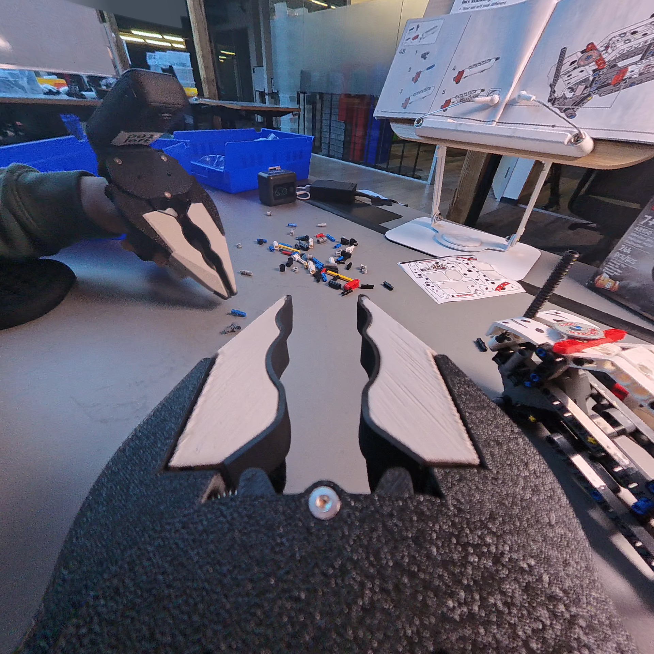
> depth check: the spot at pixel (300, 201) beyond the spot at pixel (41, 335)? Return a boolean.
true
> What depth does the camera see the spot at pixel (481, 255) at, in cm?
43.7
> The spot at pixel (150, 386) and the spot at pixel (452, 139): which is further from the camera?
spot at pixel (452, 139)
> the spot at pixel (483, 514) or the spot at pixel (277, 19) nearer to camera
spot at pixel (483, 514)
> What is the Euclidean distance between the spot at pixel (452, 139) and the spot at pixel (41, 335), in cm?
52.4
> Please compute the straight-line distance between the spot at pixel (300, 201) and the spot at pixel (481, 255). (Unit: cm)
39.9
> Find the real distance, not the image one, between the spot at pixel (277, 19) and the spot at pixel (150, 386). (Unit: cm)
680.6
